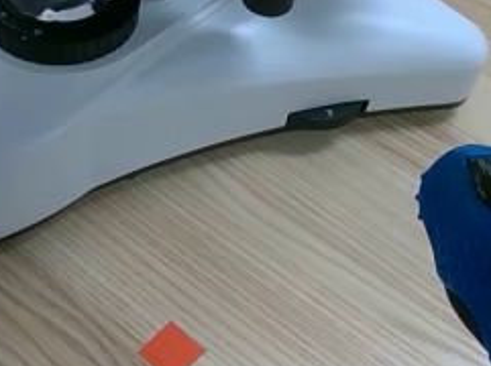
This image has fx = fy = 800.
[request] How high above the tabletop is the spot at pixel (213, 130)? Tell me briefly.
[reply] Its height is 2.5 centimetres.
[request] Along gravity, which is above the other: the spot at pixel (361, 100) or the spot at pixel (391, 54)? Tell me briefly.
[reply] It's the spot at pixel (391, 54).
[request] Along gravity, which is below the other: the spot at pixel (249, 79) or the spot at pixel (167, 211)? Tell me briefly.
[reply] It's the spot at pixel (167, 211).
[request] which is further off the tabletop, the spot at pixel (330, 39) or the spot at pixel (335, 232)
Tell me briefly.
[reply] It's the spot at pixel (330, 39).
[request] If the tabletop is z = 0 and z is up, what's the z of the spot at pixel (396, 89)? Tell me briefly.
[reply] Its height is 2.5 centimetres.
